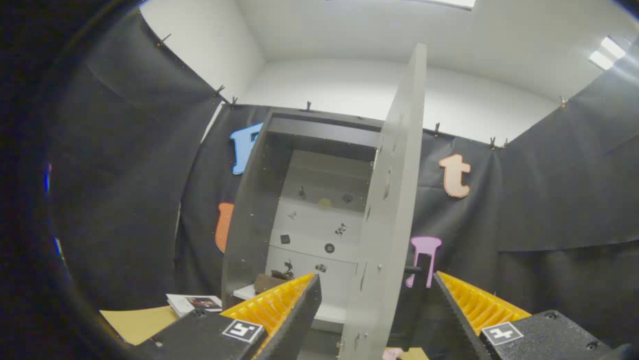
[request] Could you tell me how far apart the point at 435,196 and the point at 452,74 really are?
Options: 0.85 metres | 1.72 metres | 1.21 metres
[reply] 1.21 metres
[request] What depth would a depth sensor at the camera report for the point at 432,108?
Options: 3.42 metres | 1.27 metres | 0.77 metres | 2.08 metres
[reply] 1.27 metres
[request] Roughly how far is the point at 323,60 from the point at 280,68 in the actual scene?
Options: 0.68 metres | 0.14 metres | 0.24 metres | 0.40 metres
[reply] 0.40 metres
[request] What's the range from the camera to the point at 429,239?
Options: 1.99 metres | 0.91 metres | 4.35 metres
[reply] 0.91 metres
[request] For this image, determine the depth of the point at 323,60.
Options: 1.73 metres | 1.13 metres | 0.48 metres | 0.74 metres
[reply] 1.73 metres
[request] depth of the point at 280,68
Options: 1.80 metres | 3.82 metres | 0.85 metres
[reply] 1.80 metres
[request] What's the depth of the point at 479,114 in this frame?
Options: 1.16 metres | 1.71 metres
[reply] 1.16 metres
